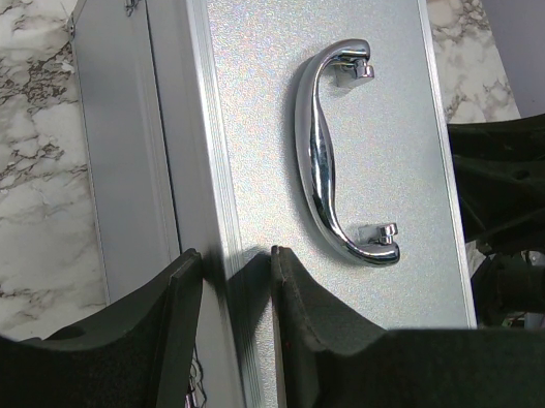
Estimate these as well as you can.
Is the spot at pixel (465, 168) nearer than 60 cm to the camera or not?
Yes
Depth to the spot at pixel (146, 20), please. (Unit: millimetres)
161
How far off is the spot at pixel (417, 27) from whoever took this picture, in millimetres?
219
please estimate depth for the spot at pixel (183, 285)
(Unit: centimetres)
10.8
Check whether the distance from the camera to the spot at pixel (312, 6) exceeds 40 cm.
No
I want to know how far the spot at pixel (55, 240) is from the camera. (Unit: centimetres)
24.4
